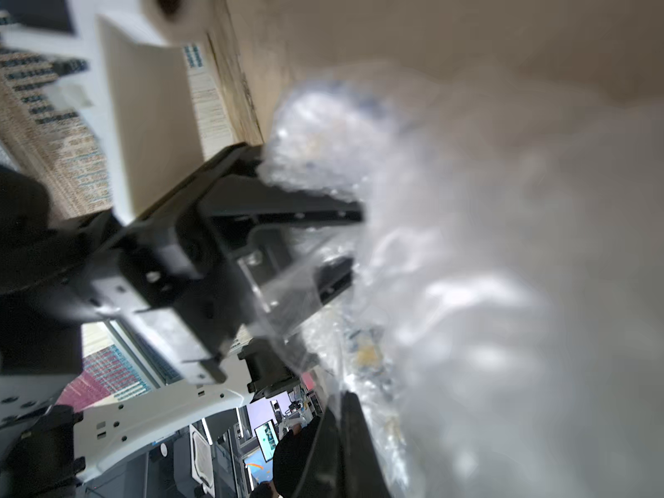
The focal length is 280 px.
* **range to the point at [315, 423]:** 2072 mm
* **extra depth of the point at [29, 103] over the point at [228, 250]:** 355 mm
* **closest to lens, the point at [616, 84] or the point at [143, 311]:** the point at [616, 84]
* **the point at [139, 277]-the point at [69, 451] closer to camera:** the point at [139, 277]
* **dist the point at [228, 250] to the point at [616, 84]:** 109 mm
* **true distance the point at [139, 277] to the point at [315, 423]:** 2313 mm
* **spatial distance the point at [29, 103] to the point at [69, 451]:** 483 mm
